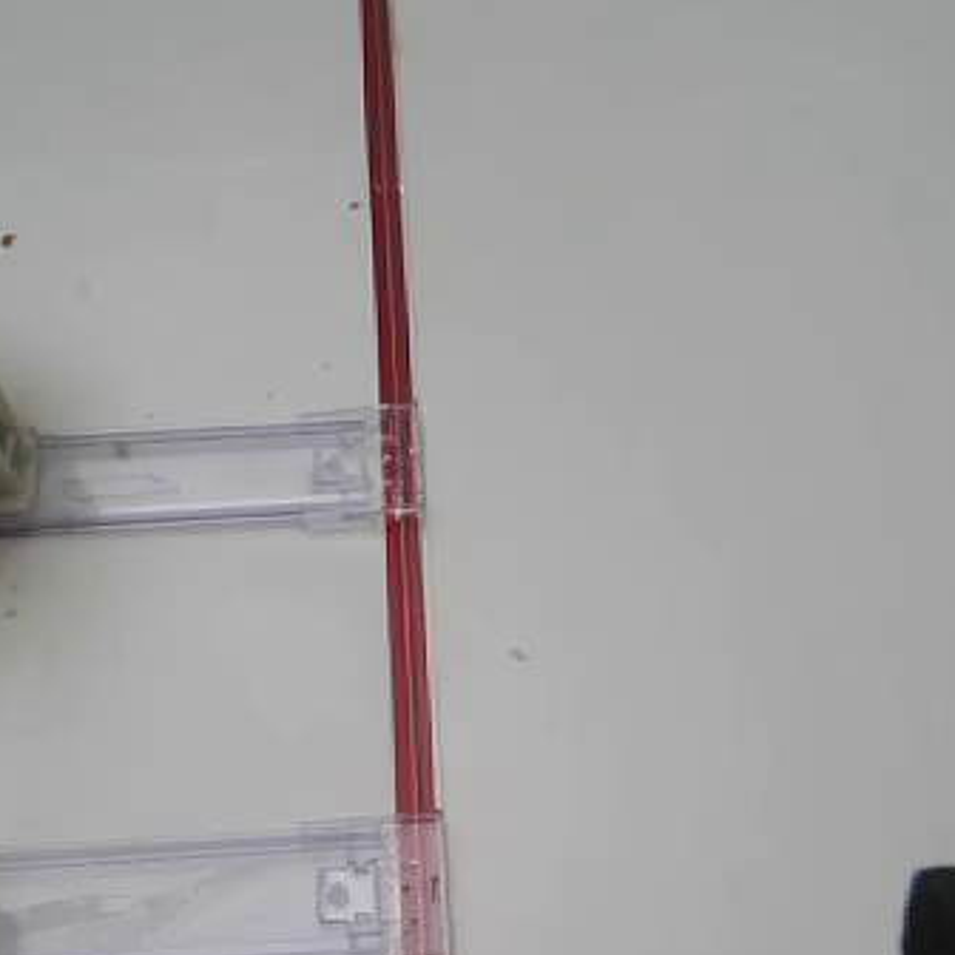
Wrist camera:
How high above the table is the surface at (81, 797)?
0.000 m
